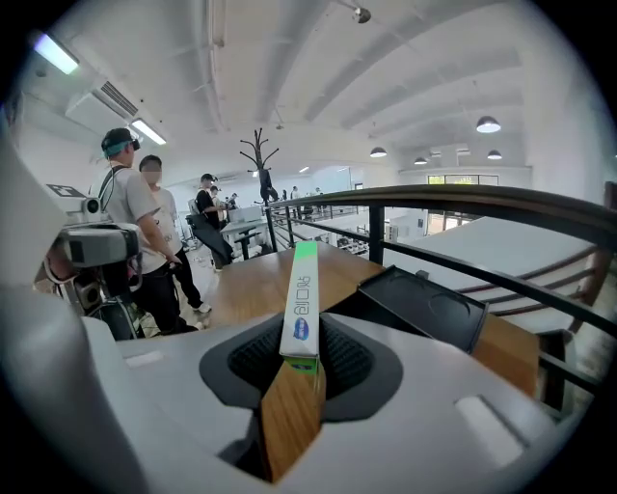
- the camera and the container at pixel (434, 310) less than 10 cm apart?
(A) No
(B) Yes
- (A) No
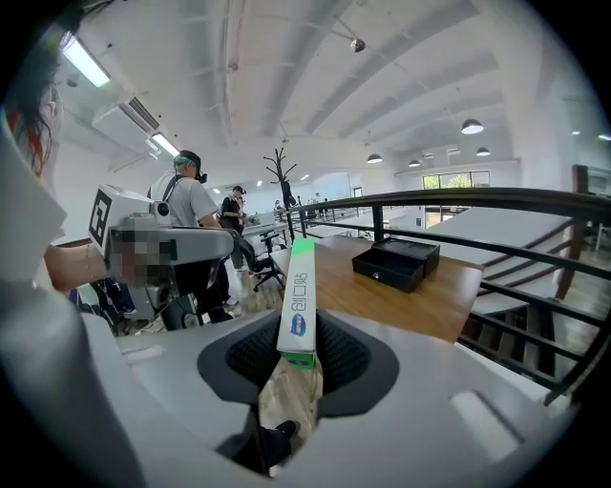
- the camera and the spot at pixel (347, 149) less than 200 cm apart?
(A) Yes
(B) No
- (B) No
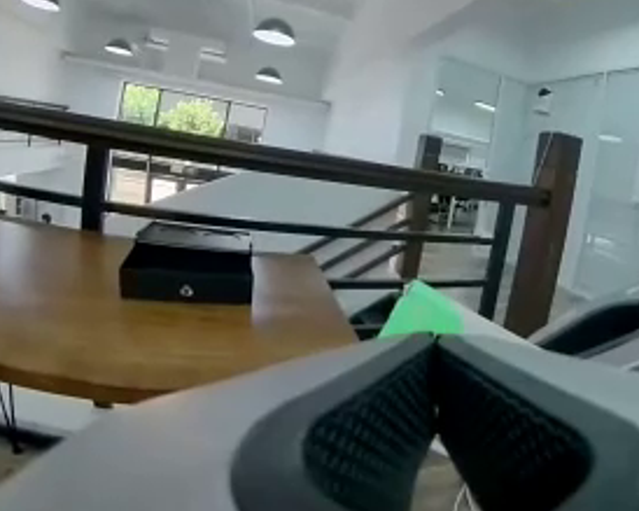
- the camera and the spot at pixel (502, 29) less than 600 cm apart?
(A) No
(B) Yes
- (B) Yes
